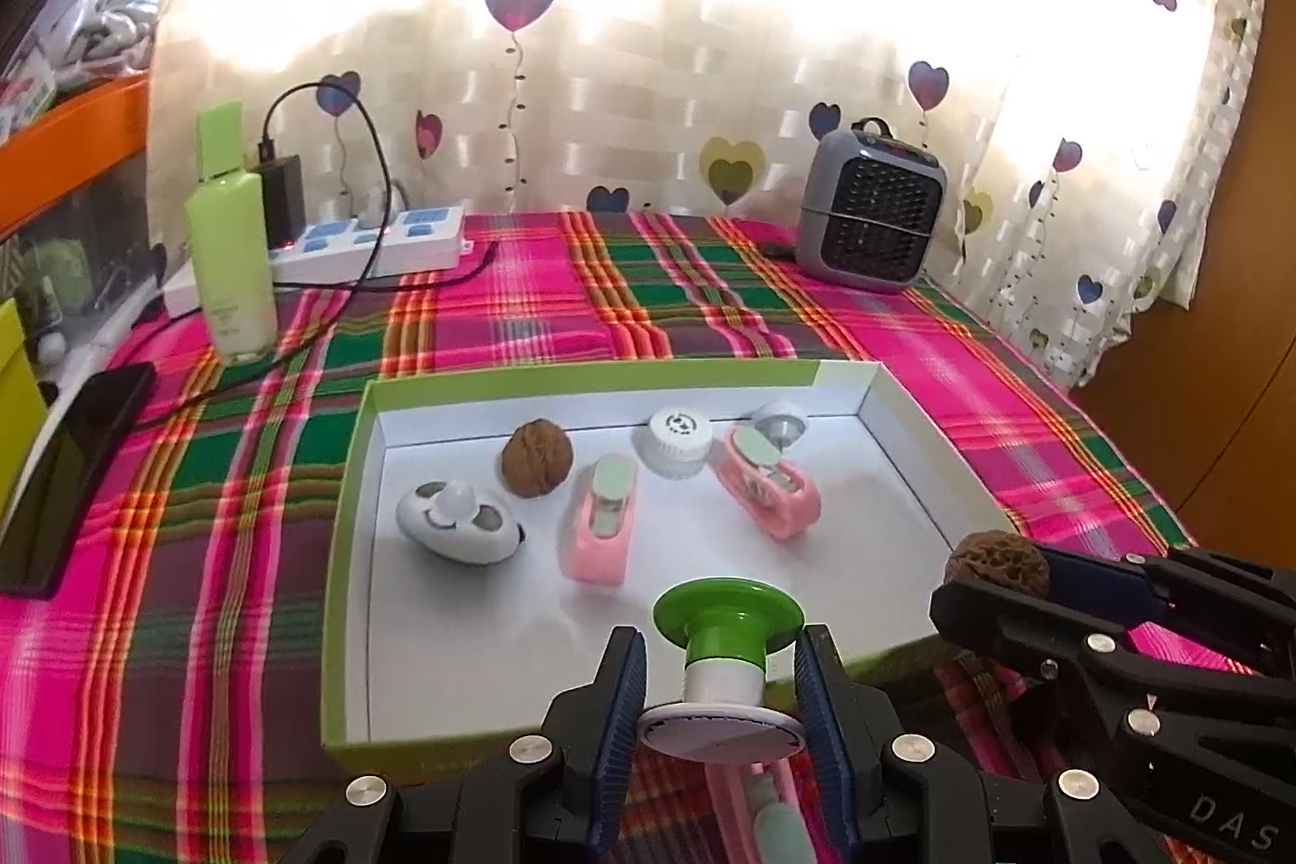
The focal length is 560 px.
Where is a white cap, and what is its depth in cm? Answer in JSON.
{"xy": [676, 442], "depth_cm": 21.9}
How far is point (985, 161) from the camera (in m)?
0.55
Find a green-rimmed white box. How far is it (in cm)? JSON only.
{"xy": [349, 519], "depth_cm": 15.0}
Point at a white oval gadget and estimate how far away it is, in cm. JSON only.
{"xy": [459, 523], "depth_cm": 16.6}
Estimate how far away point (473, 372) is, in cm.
20.0
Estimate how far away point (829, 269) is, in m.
0.41
